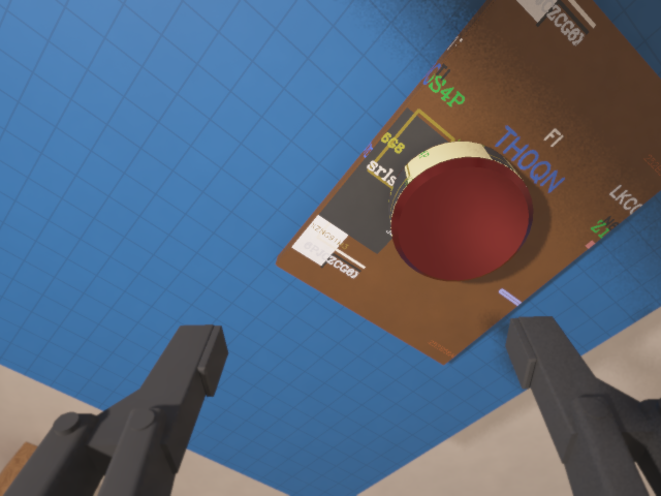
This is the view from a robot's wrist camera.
Query: distance camera the can at column 459, row 212
Measure in m. Reply in plain English.
Result: It's roughly 0.253 meters from the lens.
Query: Range to the book at column 539, row 119 in m? Reply in plain English.
Result: It's 0.256 meters away.
Query: Give me the depth of the point at column 405, row 237. Measure in m. Reply in plain English.
Result: About 0.264 meters from the camera.
Query: Distance of the point at column 268, row 381 from the lens in m? Reply in plain English.
Result: It's 0.407 meters away.
Query: Can you tell me which is farther away, the point at column 33, row 352 or the point at column 308, row 233? Reply in plain English.
Result: The point at column 33, row 352, I'd say.
Query: What's the spatial distance between the can at column 459, row 212 and the book at column 539, row 119 in m? Reply in plain English.
Result: approx 0.075 meters
Query: Estimate the real-world distance between the point at column 177, row 256 and the point at column 61, row 327. Measure in m. Reply in plain English.
Result: Roughly 0.129 meters.
Query: Estimate the distance between the camera and the point at column 466, row 370. Measure in m. Reply in plain English.
Result: 0.388 meters from the camera.
